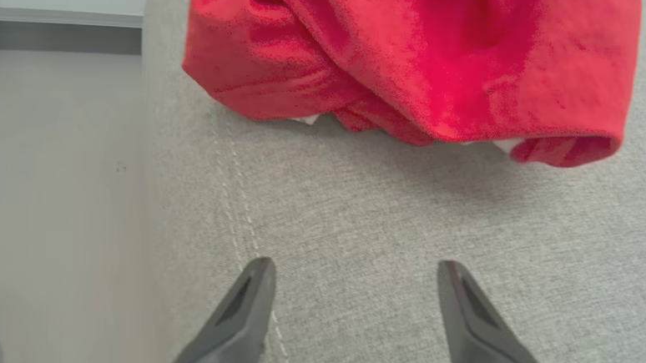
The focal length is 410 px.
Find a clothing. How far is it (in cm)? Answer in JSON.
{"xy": [445, 38], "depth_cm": 14.6}
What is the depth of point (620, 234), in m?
0.18
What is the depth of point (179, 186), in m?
0.21
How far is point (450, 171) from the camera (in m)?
0.17
